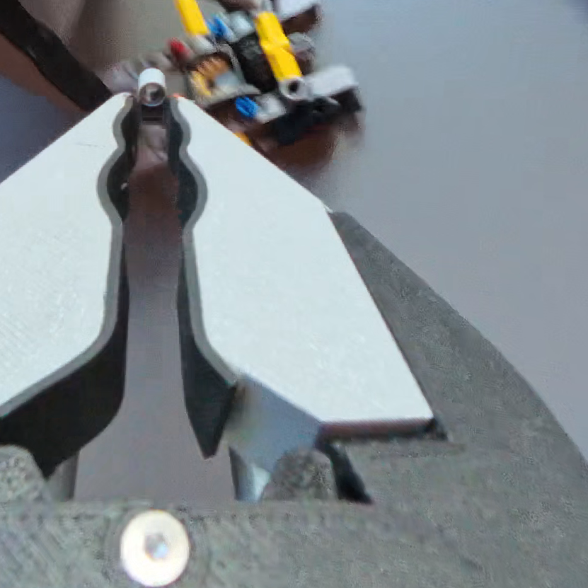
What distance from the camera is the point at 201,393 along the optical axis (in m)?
0.08

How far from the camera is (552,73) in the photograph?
0.585 feet

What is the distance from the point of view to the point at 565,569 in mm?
67

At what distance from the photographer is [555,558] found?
2.67 inches

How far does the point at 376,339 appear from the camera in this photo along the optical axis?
82mm

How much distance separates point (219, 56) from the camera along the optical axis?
0.616 feet

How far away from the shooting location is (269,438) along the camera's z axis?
7.5cm
